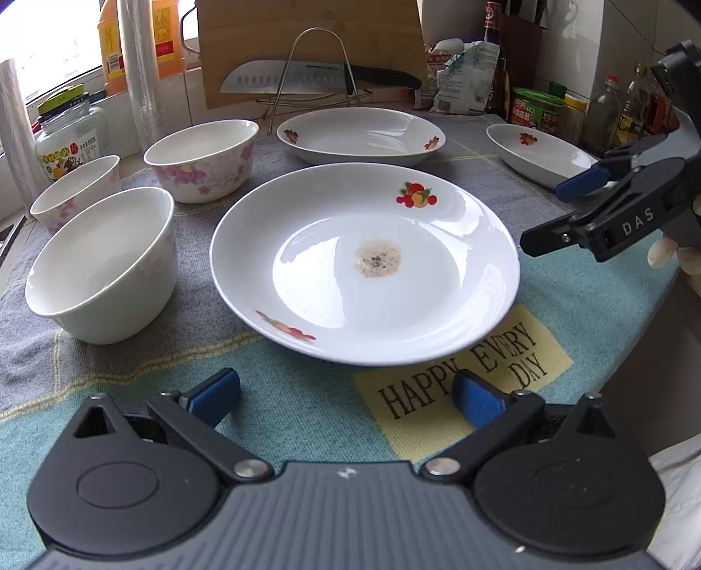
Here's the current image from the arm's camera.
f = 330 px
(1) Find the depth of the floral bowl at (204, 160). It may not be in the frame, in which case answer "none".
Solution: The distance from the camera to the floral bowl at (204, 160) comes out to 218 mm.
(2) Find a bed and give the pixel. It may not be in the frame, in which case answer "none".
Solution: none
